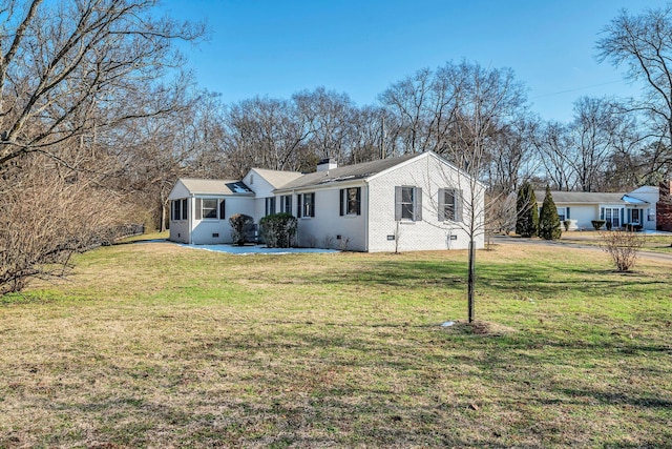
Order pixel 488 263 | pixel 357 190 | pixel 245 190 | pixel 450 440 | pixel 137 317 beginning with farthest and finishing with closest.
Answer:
pixel 245 190 → pixel 357 190 → pixel 488 263 → pixel 137 317 → pixel 450 440

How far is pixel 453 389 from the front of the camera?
394 cm

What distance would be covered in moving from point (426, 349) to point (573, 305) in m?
4.10

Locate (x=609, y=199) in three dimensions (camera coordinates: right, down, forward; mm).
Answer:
(24049, -2216, 39688)

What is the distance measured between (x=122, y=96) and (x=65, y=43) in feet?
7.55

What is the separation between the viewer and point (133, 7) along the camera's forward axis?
7.79 metres

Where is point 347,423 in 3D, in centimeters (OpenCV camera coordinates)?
(8, 144, 327)

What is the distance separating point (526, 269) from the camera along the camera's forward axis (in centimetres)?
1291

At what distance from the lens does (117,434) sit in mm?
3088

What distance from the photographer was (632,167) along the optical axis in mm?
20203

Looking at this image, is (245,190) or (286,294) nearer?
(286,294)

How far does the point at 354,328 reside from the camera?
20.0 ft

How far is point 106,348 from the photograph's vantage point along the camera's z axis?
203 inches

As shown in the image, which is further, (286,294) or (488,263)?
(488,263)

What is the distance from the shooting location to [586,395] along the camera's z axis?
380 centimetres

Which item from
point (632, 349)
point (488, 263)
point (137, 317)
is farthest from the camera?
point (488, 263)

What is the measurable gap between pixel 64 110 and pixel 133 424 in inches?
355

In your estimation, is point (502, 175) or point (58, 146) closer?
point (58, 146)

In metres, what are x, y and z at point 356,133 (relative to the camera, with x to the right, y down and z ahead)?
(2.10, -9.35, 46.22)

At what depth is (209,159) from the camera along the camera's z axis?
36938 millimetres

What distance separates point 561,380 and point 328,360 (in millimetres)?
2237

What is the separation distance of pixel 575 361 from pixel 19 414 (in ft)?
16.7

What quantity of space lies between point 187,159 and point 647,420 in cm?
3383
